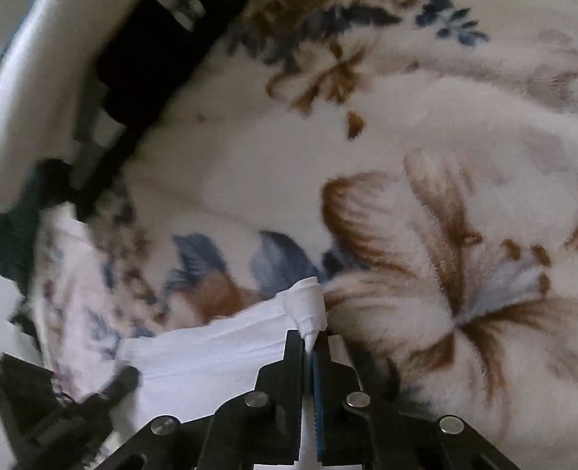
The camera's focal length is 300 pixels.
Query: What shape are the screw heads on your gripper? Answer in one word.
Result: Round
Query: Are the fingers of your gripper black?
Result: Yes, your gripper's fingers are black.
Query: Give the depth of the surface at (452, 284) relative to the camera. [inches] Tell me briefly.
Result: In this image, the depth of the surface at (452, 284) is roughly 4.3 inches.
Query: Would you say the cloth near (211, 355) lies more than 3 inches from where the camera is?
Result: Yes
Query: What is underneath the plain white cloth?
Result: The white cloth is on top of a flower-patterned fabric.
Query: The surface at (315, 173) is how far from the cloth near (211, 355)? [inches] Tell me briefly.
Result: Going straight from the cloth near (211, 355) to the surface at (315, 173) covers 4.7 inches.
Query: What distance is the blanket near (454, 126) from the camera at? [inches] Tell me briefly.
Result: The blanket near (454, 126) appears at a camera distance of 4.3 inches.
